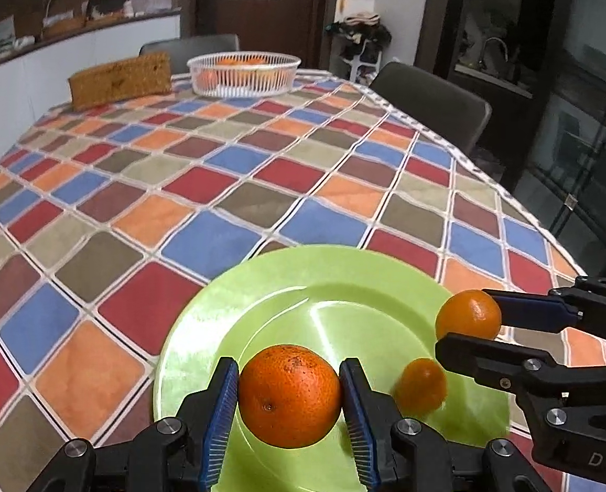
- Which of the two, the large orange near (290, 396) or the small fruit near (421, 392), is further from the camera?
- the small fruit
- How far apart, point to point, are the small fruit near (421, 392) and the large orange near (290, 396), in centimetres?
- 9.6 cm
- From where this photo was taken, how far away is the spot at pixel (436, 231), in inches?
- 12.7 in
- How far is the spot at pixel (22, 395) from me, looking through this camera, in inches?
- 5.5 in
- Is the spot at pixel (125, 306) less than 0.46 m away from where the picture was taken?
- yes
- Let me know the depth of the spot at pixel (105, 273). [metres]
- 0.231 m
